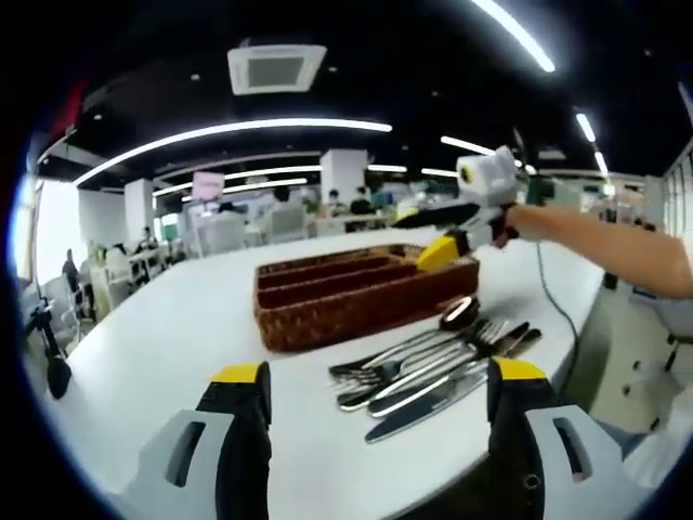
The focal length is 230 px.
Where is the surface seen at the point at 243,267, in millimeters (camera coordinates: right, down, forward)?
(-399, -1, 660)

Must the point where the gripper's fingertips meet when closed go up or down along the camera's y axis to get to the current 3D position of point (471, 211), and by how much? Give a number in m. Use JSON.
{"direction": "up", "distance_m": 0.128}

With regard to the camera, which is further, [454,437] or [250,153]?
[250,153]

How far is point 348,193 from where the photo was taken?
13.763 ft

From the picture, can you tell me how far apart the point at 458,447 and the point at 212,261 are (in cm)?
102.8

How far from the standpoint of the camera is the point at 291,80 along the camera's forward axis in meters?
1.810

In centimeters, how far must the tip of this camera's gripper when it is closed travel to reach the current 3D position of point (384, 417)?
6.2

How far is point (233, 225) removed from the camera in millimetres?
1887

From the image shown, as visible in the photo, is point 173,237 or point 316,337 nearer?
point 316,337

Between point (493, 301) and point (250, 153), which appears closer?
point (493, 301)

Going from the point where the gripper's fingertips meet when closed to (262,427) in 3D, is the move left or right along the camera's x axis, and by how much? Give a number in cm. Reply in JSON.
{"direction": "left", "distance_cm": 4.0}

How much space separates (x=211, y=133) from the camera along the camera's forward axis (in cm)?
279.6

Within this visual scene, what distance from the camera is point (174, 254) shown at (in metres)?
2.665

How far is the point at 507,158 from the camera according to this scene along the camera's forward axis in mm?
231

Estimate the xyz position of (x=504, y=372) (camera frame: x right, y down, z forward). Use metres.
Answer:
(0.062, 0.047, 0.083)

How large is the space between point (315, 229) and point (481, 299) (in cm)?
285.5

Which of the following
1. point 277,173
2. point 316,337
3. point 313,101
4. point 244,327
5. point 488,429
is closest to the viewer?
point 488,429

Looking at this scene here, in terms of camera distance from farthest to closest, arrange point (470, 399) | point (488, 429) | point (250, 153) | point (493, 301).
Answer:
point (250, 153) → point (493, 301) → point (470, 399) → point (488, 429)

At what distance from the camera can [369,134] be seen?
3.992 m

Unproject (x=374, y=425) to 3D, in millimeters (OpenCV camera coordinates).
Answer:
(4, 111, 135)

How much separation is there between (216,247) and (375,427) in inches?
87.50

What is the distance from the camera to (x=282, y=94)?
2.298 metres

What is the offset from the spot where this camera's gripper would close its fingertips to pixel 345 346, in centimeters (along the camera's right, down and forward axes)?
(-2.1, 3.6, 11.6)

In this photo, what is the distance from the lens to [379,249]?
1.797ft

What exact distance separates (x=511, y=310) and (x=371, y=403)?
0.236 metres

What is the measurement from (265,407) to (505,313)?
29.9 centimetres

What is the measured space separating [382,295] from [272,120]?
12.329 ft
